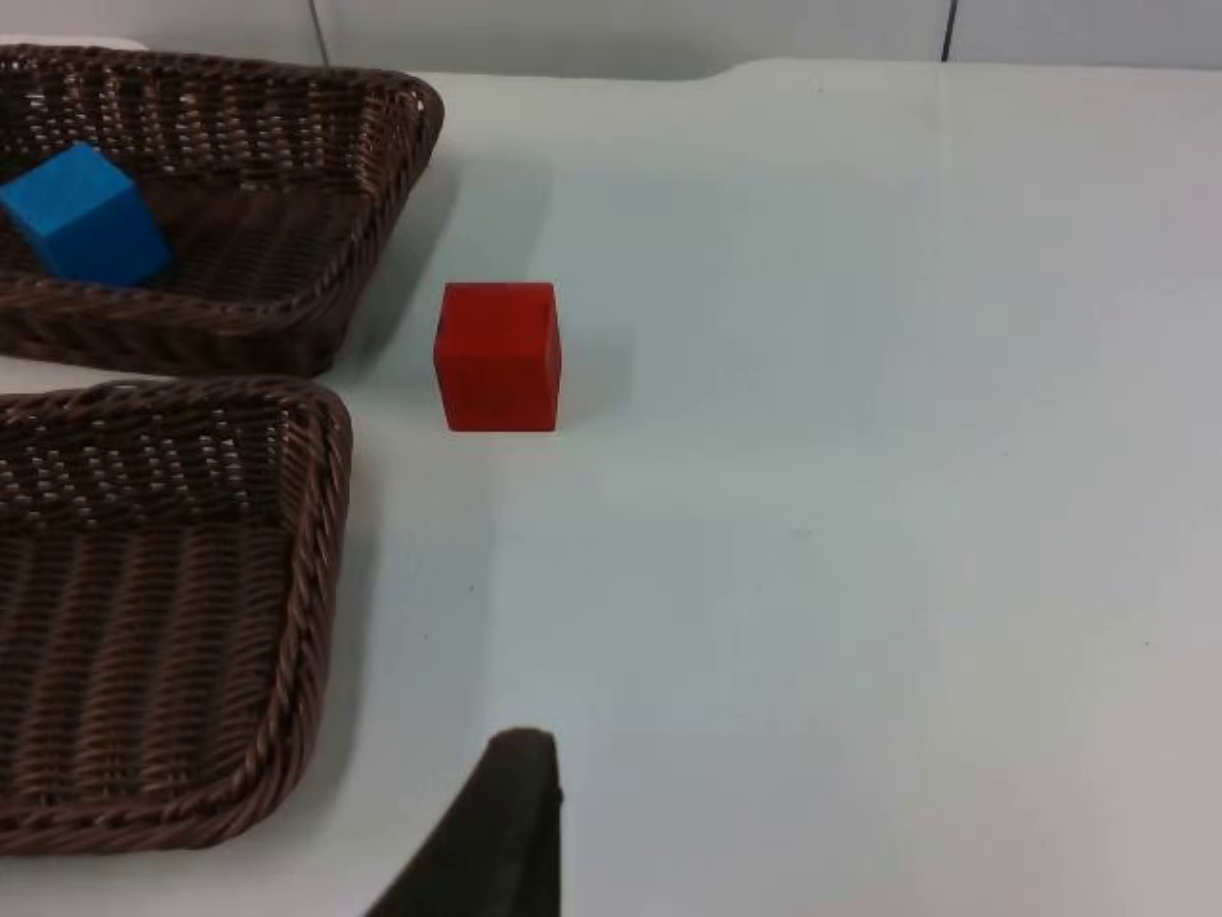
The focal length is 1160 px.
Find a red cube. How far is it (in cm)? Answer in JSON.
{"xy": [499, 356], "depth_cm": 49.5}
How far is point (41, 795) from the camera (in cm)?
41.1
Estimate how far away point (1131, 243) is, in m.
0.591
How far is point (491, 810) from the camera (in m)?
0.095
